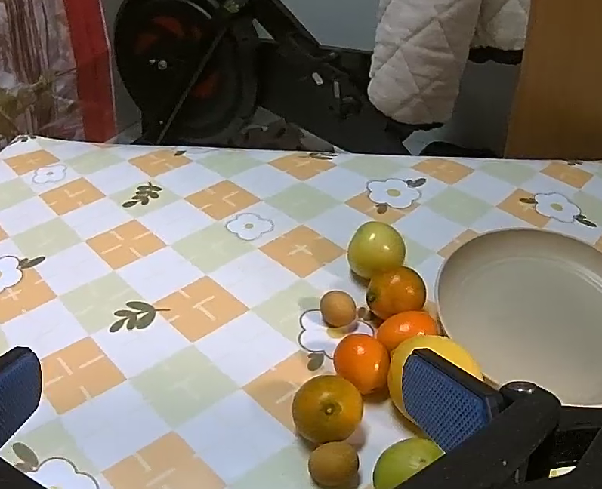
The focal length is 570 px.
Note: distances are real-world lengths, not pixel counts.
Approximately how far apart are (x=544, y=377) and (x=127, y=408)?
11.45 inches

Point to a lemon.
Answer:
[443,349]

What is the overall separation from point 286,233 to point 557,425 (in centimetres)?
42.4

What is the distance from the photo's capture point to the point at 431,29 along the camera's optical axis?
33.59 inches

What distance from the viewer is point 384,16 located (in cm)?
91.5

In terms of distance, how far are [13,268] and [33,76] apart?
27.53 inches

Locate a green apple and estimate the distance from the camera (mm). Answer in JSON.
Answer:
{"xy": [377, 248], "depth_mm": 437}

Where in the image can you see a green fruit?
(407, 465)

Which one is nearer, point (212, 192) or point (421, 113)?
point (212, 192)

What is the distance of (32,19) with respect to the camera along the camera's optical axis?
3.061 feet

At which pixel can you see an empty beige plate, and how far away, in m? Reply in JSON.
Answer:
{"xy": [547, 315], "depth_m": 0.423}

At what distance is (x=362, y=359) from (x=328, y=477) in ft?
0.270

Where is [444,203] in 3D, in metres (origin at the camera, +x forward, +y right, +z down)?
(0.554, 0.145, -0.040)

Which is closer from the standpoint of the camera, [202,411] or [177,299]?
[202,411]

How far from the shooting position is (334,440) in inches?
12.60

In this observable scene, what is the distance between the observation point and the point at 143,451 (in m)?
0.325

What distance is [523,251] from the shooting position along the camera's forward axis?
1.549 ft

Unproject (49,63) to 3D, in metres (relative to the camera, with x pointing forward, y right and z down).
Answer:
(1.011, -0.497, -0.364)

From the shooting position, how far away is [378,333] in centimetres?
38.5

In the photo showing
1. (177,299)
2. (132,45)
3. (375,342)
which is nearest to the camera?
(375,342)

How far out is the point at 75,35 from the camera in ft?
3.416
